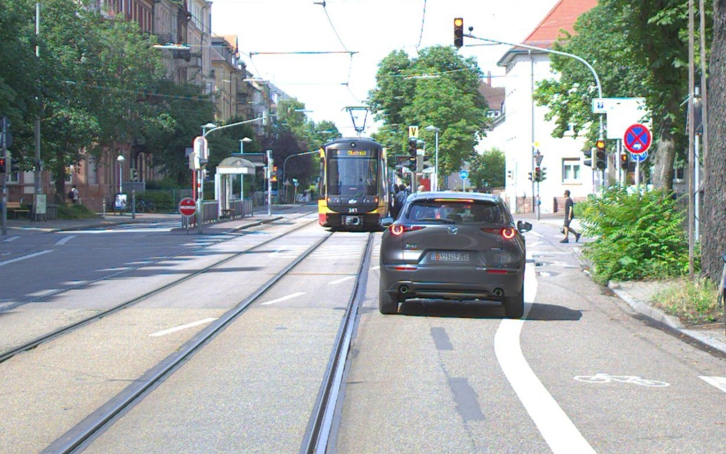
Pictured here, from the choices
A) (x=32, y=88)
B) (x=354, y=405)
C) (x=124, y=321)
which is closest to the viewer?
(x=354, y=405)

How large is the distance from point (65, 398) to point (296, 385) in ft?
6.39

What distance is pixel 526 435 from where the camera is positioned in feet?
40.9

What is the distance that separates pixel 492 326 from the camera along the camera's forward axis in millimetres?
22527

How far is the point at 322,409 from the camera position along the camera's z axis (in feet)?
45.4

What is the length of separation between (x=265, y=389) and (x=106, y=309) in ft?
34.8

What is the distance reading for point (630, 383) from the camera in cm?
1651

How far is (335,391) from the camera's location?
1507cm

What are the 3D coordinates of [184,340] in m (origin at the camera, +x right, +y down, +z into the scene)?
(-1.81, 1.14, 20.05)

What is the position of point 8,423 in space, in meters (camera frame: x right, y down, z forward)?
(-2.30, 1.27, 12.88)

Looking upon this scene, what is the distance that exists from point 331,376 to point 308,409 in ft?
7.95

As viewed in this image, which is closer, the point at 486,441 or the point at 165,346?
the point at 486,441

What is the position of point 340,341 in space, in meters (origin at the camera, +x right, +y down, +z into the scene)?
(-0.23, 1.15, 20.08)

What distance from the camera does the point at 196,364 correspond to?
694 inches

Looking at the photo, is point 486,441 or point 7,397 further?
point 7,397

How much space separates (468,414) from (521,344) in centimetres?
640

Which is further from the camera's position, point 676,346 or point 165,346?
point 676,346

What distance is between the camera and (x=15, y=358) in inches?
708

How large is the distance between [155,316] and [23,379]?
829 centimetres

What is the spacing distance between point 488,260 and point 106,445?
39.4 ft

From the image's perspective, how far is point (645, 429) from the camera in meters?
13.1

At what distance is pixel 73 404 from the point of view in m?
14.1

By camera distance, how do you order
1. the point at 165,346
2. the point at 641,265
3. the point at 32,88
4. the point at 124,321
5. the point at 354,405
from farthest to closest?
the point at 32,88 > the point at 641,265 > the point at 124,321 > the point at 165,346 > the point at 354,405
